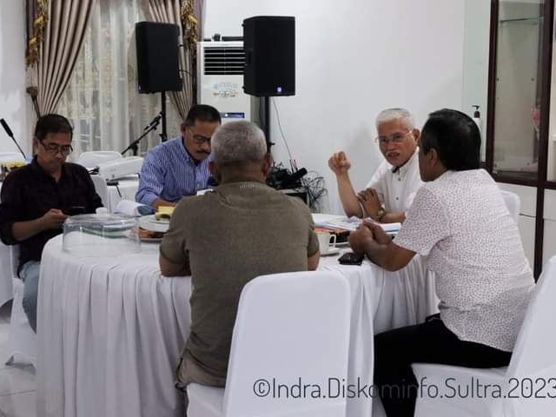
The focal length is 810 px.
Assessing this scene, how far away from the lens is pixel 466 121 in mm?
2633

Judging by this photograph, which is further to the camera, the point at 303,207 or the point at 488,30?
the point at 488,30

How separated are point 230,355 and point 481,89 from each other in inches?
109

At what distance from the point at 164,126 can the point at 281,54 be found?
148 centimetres

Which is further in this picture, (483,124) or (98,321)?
(483,124)

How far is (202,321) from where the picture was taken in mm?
2329

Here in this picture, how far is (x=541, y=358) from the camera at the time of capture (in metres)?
2.46

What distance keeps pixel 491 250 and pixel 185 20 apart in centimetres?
576

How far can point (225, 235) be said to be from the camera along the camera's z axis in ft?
7.39

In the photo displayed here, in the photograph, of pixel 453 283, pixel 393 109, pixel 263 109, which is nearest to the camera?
pixel 453 283

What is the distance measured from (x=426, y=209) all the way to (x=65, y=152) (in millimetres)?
1851

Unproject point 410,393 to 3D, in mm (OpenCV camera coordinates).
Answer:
(442, 616, 2694)

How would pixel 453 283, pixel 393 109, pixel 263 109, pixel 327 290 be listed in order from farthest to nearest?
pixel 263 109
pixel 393 109
pixel 453 283
pixel 327 290

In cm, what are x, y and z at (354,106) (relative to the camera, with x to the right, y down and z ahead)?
(59, -78, 620)

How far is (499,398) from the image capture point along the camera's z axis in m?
2.45

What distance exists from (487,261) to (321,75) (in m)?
4.43

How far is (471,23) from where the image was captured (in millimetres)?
4520

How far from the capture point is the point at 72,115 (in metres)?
7.42

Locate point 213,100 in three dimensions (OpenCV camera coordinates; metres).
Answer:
(-0.59, -0.99, 7.40)

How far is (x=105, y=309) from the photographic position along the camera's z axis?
2668 millimetres

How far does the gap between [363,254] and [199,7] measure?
18.1 ft

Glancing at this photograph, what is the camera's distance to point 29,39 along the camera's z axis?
705cm

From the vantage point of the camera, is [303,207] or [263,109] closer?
[303,207]
